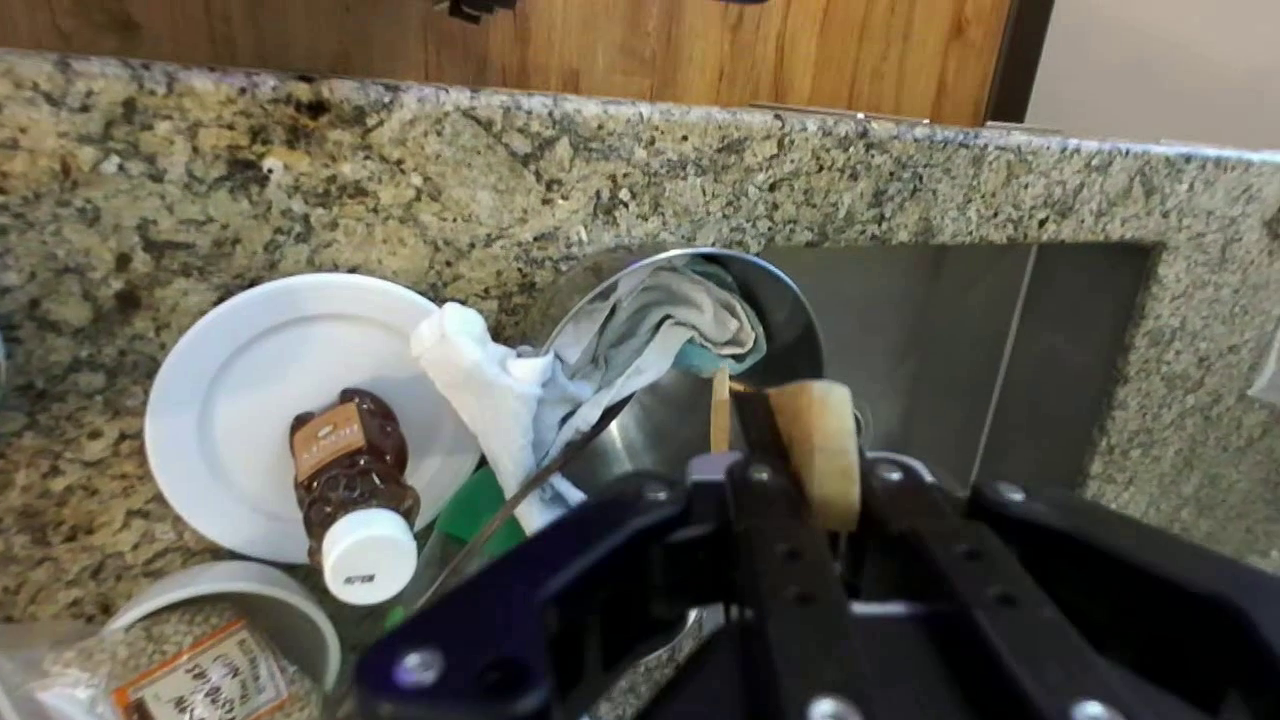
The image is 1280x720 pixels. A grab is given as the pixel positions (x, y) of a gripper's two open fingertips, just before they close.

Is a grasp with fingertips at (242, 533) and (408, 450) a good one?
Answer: No

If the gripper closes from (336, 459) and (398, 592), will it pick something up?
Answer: Yes

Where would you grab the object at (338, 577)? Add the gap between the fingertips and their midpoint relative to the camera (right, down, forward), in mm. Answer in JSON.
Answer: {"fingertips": [[280, 576], [432, 485]], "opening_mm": 80, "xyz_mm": [-139, 82, 356]}

